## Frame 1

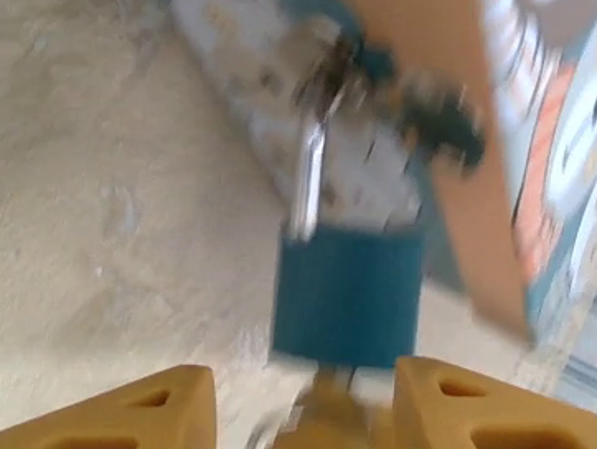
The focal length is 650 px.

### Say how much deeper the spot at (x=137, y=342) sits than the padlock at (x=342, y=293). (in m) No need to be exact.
0.05 meters.

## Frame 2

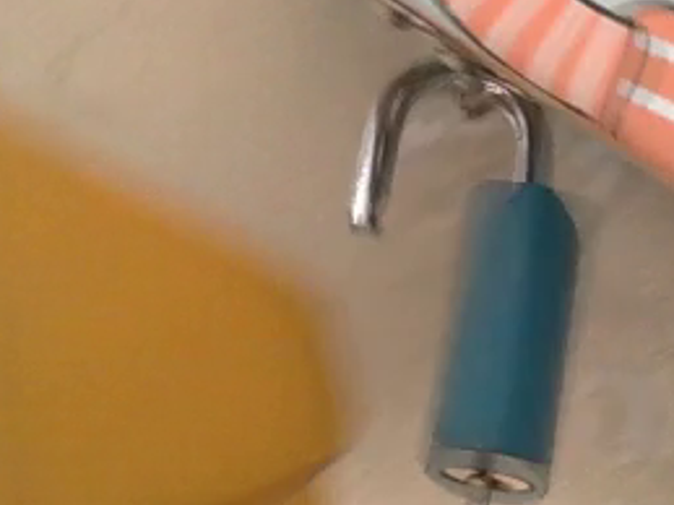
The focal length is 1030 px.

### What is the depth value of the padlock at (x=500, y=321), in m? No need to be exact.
0.10 meters.

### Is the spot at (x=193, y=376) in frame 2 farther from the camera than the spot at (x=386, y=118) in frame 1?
No.

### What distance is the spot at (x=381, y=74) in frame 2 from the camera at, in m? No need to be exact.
0.18 meters.

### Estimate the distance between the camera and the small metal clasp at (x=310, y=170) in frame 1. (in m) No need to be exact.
0.10 meters.

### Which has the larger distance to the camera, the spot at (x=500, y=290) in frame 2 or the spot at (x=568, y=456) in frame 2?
The spot at (x=568, y=456) in frame 2.

